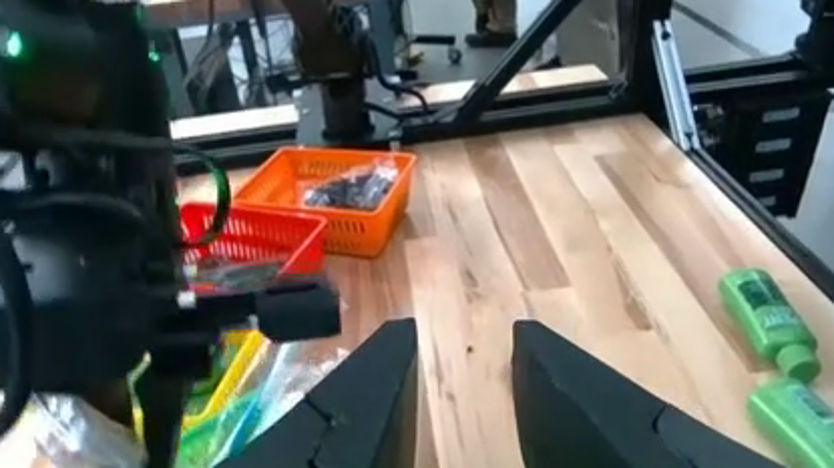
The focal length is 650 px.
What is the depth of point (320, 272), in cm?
59.6
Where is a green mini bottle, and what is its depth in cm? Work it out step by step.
Pixel: (778, 334)
Opposite edges: (734, 271), (810, 380)
Span in the image = √((810 − 734)² + (380 − 271)²) = 133 px
Physical span ≈ 9.9 cm
Distance = focal length × physical span / span in the image = 650 × 9.9 / 133 = 48.4 cm
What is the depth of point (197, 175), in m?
0.806
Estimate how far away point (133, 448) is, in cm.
26.9
